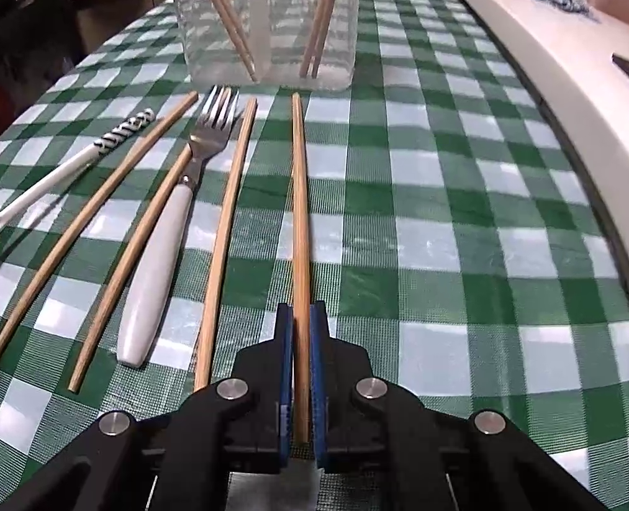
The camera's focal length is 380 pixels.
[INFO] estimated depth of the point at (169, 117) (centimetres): 24.5
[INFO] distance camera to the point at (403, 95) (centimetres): 27.0
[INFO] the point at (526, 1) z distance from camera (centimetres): 35.0
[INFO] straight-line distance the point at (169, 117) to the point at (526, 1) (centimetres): 45.2
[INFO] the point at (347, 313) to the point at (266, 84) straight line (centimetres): 20.6
